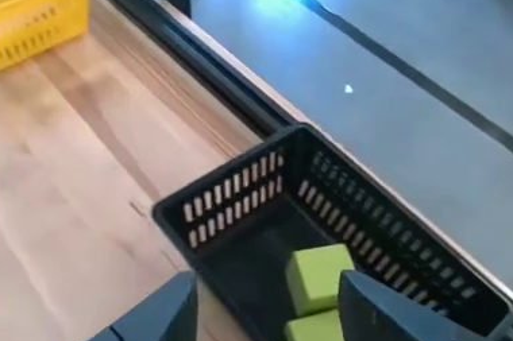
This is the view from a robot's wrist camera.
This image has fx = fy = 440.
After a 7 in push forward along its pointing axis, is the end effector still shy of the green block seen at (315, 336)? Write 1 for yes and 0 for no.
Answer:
0
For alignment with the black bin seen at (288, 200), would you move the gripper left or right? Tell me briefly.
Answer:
It's right for the black bin seen at (288, 200).
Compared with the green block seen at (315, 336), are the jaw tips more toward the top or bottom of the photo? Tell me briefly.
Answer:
The jaw tips are nearer the top of the photo than the green block seen at (315, 336).
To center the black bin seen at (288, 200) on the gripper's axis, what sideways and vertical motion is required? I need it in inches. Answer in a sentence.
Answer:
Move the gripper 1.0 in to the right and 1.6 in down.
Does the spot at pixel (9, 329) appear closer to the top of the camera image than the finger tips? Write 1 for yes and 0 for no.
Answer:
0.
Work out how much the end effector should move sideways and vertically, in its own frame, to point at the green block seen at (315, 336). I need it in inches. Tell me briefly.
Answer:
Shift 1.3 in to the right and 3.3 in down.
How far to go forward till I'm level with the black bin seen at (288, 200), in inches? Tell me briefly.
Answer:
The black bin seen at (288, 200): 7.4 in.
